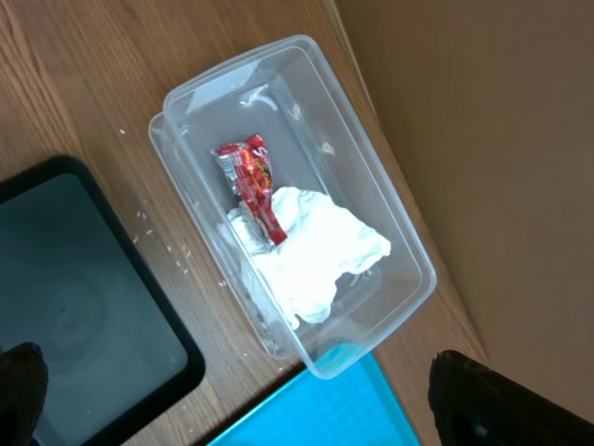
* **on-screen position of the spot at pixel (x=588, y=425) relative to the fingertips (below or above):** below
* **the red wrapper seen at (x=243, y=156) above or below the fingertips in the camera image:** above
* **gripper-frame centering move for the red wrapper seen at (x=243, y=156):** right by 0.2 centimetres and down by 6.3 centimetres
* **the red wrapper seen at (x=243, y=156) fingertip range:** 39.0 centimetres
